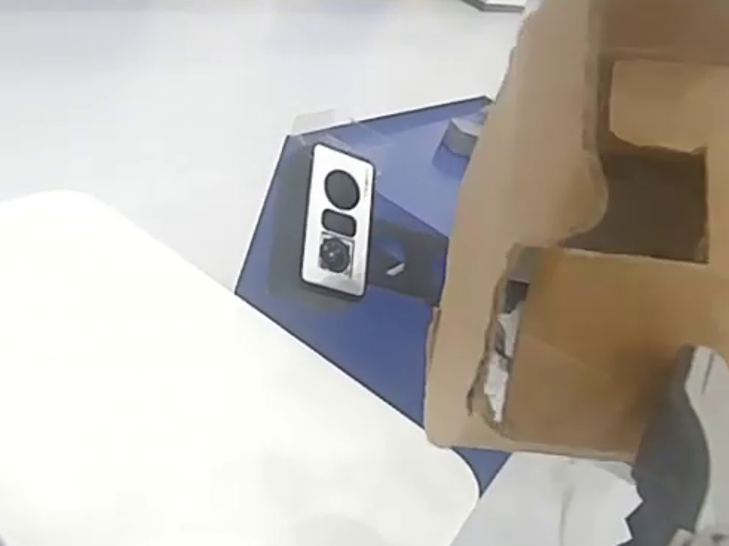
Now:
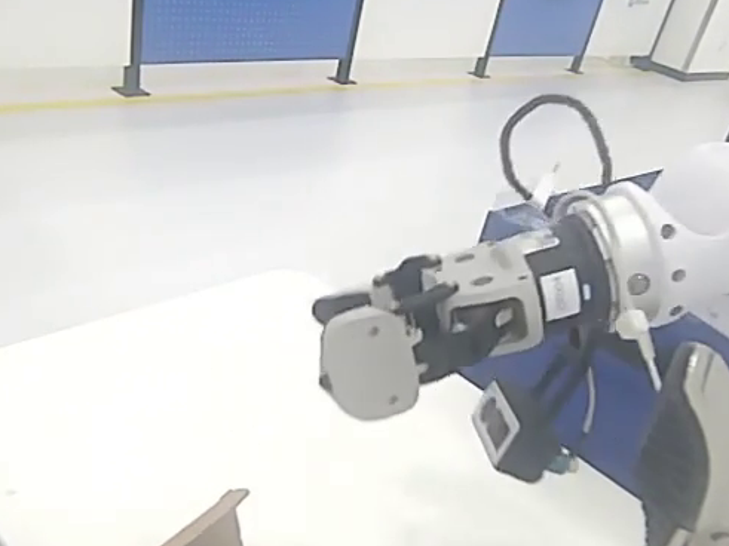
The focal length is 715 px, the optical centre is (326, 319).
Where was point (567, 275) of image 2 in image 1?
moved
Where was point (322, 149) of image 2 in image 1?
[122, 51]
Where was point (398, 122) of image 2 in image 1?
[205, 28]
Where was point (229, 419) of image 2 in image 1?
[10, 361]
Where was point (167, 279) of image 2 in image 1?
out of view
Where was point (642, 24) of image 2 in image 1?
out of view
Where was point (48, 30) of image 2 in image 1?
out of view
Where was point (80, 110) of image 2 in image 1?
out of view
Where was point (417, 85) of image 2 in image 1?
out of view
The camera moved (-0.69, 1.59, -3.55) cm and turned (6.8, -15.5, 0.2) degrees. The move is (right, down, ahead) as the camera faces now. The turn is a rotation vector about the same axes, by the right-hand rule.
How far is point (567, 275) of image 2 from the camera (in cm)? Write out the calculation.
Same point in image 1: it moved, so can't triangulate
Depth by eye ≈ 37.0 cm
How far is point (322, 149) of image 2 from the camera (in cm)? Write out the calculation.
Same point in image 1: (122, 51)
Lens distortion: small
Without the rotation = (122, 51) rotated by (-6.8, 15.5, -0.2) degrees = (324, 153)
Parallax in y = 153 - 149 = 4 px, too small to triangulate
Depth by eye ≈ 345.5 cm
